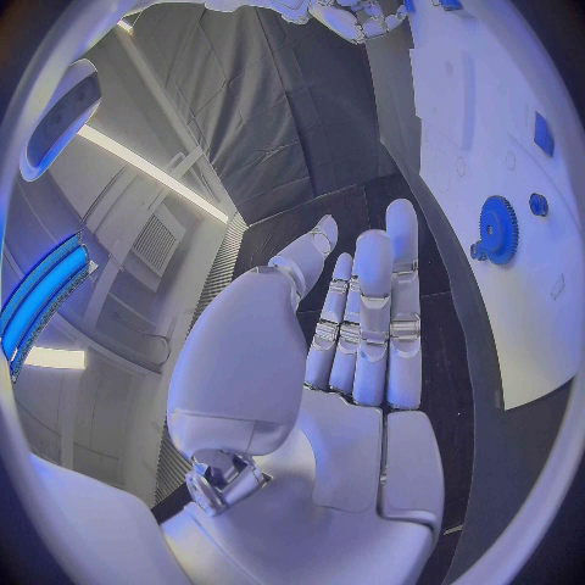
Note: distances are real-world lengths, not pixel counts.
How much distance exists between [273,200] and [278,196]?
0.167 feet

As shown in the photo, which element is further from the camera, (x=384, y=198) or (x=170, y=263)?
(x=170, y=263)

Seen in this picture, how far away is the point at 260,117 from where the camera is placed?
2.668 ft

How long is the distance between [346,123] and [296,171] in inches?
17.43

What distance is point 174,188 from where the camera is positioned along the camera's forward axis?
1076mm

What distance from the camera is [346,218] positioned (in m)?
0.969

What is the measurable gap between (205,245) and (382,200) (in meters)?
1.869

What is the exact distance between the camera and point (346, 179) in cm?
110.1

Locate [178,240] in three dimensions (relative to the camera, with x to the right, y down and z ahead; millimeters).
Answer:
(-1320, -475, 1539)

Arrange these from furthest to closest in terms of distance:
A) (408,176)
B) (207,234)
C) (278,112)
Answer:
(207,234) > (278,112) > (408,176)

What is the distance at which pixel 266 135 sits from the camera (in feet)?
2.956

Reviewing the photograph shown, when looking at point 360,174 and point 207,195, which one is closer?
point 360,174

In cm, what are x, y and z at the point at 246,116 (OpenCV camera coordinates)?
(-32.0, -91.0, 80.0)

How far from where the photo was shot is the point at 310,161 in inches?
40.75

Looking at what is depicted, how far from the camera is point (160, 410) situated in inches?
41.08

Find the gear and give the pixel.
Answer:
(497,230)

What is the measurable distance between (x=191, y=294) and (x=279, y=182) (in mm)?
1192

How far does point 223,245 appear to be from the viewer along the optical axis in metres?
1.526
